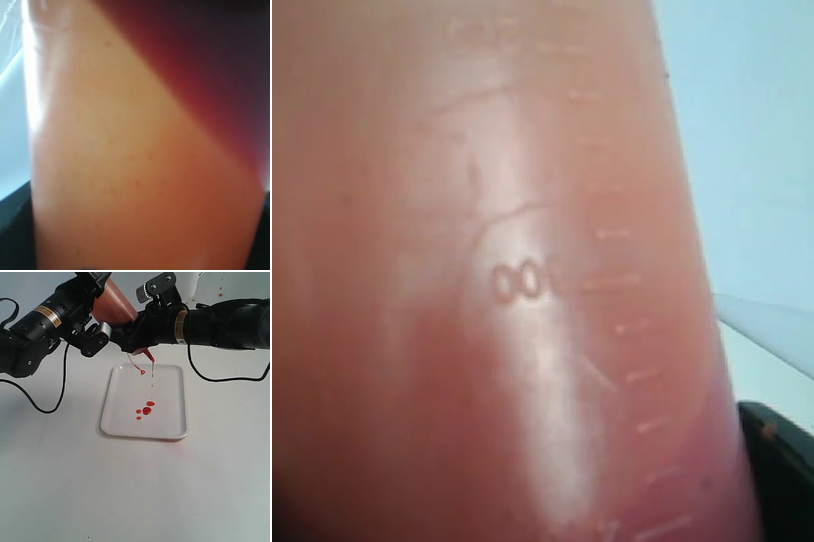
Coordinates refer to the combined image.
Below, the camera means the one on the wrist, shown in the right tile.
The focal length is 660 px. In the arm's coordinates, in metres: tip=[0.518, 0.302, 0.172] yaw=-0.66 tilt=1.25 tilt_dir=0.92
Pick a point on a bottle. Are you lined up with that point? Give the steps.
Bottle: pixel (482, 367)
Going straight down, the gripper lands at: (531, 484)
Offset right in the picture ≈ -0.005 m
Offset up in the picture ≈ -0.018 m (measured parallel to the ground, though from here the point appears above the landing spot)
Picture right, in the arm's axes = (cos(yaw), sin(yaw)) = (cos(-0.66), sin(-0.66)) = (0.790, -0.613)
Picture up, in the arm's axes = (-sin(yaw), cos(yaw)) = (0.613, 0.790)
Move = offset right × picture right + offset up × picture up = -0.005 × (0.790, -0.613) + (-0.018) × (0.613, 0.790) = (-0.015, -0.011) m
Goal = tip + move = (0.518, 0.302) + (-0.015, -0.011) = (0.503, 0.291) m
Distance to move = √((-0.015)² + (-0.011)²) = 0.019 m
Lined up (within 0.02 m)? 0.019 < 0.02, so yes
